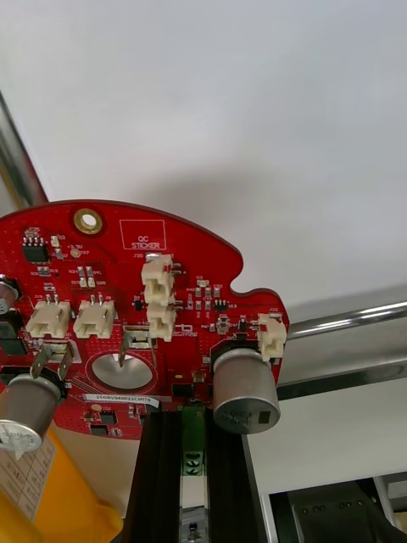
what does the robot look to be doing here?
It seems to be holding up a circuit board in its gripper, perhaps to move or inspect it.
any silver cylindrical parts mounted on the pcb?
Yes, there are silver cylindrical cans mounted on it.
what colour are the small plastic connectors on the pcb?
Cream or off-white
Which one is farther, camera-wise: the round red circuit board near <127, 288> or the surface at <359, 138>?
My answer is the surface at <359, 138>.
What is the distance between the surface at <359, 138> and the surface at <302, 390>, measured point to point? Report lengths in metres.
I'd say 0.113m.
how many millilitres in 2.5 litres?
There are 2500 millilitres in 2.5 litres.
